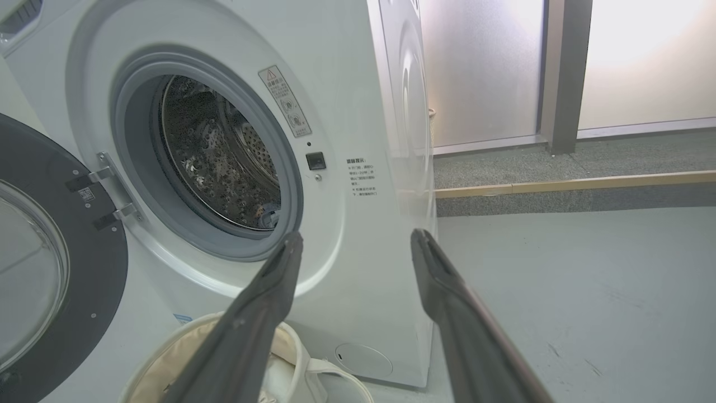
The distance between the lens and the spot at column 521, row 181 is 958 mm.
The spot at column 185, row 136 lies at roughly 564 mm from the camera.
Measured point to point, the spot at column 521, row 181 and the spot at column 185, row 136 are 1020 mm apart.
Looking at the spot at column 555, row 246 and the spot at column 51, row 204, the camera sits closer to the spot at column 51, row 204.
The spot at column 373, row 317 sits 440 mm from the camera.
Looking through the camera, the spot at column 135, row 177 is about 472 mm away.
